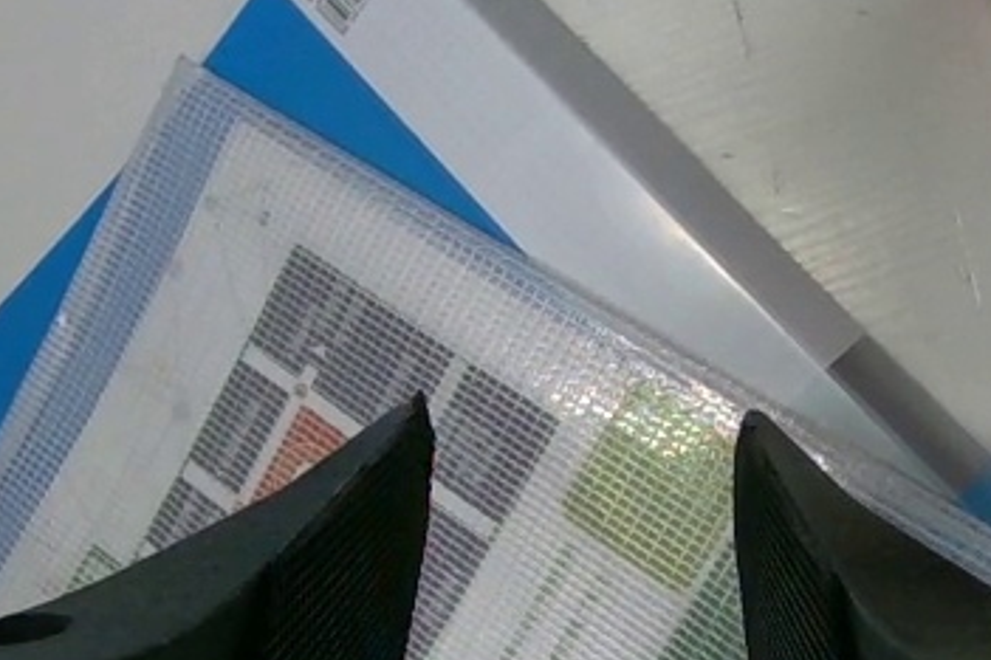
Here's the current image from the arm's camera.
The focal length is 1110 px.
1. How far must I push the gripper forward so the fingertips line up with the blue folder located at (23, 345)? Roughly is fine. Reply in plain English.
That'd be 0.12 meters.
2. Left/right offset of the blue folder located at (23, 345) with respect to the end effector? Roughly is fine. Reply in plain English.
Looks like 0.18 meters left.
